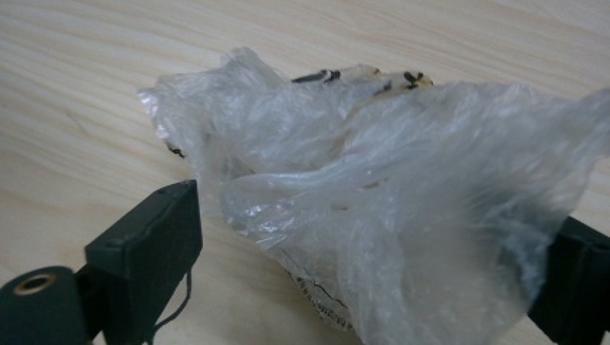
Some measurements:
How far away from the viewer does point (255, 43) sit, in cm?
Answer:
approx. 18.2 centimetres
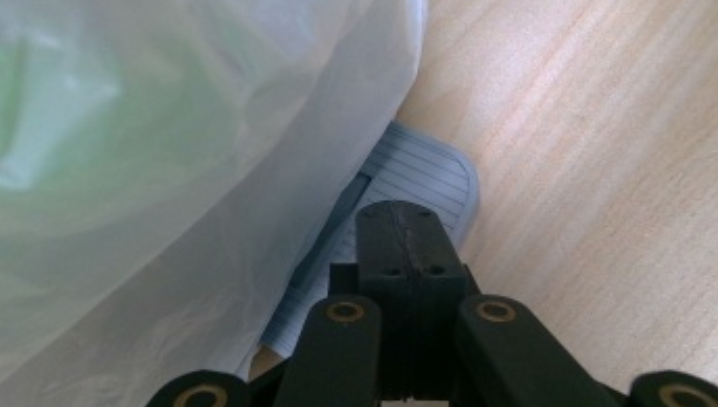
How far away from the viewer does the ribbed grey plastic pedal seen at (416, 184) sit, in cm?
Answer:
approx. 12.8 centimetres
